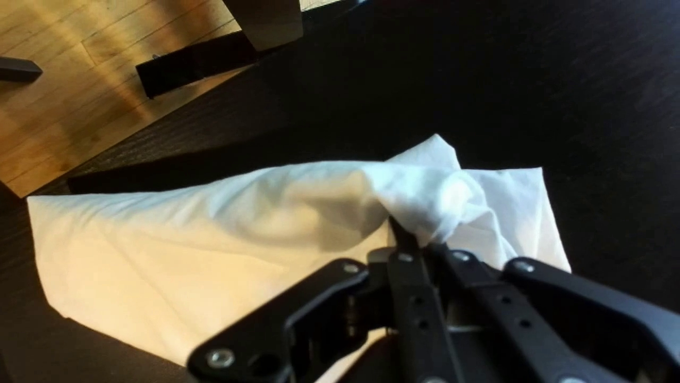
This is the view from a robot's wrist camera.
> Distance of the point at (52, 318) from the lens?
I'd say 270 mm.
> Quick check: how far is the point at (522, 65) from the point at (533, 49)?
Roughly 13 mm.
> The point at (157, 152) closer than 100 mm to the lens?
No.
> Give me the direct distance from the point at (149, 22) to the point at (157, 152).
~816 mm
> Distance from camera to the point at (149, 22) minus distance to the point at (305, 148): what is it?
Around 643 mm deeper.
